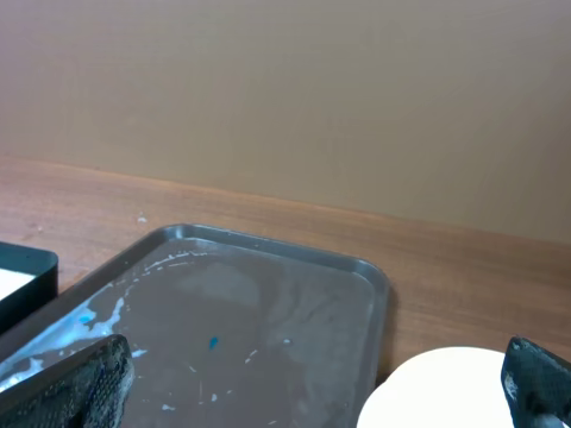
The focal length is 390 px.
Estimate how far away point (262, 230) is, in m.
0.54
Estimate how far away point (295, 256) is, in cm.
47.2
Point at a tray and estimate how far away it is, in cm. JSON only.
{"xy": [245, 313], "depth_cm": 37.9}
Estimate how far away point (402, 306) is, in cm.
41.0
